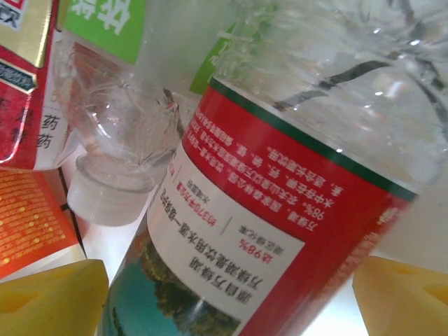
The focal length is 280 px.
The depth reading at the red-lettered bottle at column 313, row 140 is 0.052 m.
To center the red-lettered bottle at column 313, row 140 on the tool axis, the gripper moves 0.015 m to the right and 0.054 m up.
